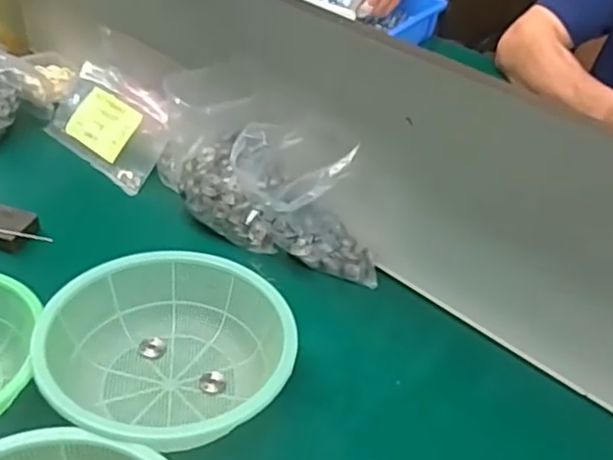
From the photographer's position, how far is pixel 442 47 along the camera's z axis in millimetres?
1290

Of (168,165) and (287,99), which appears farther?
(168,165)

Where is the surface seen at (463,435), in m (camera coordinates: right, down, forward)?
(0.125, 0.163, 0.505)

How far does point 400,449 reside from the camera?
493 millimetres

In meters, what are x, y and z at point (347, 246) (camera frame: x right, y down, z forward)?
(0.042, 0.017, 0.651)

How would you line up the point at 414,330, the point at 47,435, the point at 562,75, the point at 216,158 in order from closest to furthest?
the point at 47,435, the point at 414,330, the point at 216,158, the point at 562,75

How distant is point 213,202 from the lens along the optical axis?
0.644 metres

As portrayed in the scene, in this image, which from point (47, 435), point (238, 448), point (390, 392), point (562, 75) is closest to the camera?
point (47, 435)

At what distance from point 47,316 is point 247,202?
0.230 metres

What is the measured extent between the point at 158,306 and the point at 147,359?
0.050 meters

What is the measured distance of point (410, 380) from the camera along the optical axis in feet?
1.793

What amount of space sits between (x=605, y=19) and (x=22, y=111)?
2.843ft

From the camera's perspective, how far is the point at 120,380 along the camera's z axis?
1.677 ft

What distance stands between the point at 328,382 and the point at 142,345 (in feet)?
0.526

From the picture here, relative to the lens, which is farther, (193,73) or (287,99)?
(193,73)

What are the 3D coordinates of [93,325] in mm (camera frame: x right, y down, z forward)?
(-176, 79, 527)

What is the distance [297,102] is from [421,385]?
0.279 m

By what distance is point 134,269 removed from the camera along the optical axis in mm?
544

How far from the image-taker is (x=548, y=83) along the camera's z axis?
95.8cm

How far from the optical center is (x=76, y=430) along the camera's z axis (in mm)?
404

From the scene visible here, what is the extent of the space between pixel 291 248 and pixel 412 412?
0.683 ft

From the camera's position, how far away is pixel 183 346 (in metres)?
0.547

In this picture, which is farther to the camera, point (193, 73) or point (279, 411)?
point (193, 73)
